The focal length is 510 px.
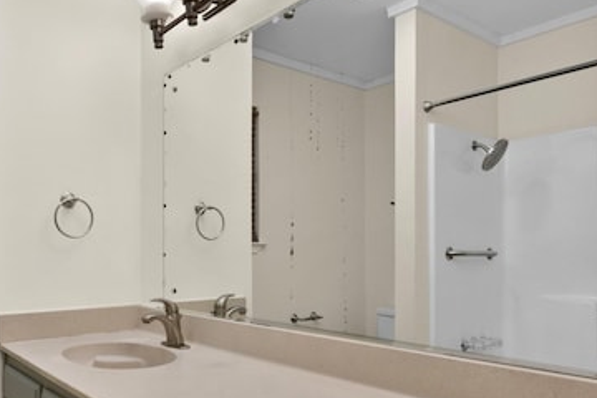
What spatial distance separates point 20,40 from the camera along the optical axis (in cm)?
182

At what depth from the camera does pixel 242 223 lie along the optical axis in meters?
1.75

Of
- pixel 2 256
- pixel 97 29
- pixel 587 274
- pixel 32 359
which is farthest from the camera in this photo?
pixel 97 29

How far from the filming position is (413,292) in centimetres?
127

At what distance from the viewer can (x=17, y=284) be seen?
5.63 ft

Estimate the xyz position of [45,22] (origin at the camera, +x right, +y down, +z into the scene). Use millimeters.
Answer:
(-959, -668, 1893)

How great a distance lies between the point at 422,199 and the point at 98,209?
131 centimetres

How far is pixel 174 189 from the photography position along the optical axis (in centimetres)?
201

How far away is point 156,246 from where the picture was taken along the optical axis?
2058 millimetres

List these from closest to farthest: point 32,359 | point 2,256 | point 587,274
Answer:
point 587,274, point 32,359, point 2,256

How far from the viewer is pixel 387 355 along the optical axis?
1238 mm

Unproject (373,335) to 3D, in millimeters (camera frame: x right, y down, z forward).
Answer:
(187, 351, 1317)

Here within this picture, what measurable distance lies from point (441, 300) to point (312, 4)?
0.90 metres

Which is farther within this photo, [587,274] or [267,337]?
[267,337]

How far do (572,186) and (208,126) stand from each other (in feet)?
4.07

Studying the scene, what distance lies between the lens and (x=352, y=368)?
130 cm

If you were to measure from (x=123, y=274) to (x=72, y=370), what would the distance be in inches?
29.7

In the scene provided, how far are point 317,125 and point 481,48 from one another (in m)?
0.51

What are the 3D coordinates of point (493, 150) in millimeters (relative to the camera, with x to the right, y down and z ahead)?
(392, -94, 1149)

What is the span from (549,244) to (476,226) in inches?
5.7

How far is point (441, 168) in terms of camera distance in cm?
125

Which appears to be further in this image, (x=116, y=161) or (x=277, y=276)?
(x=116, y=161)
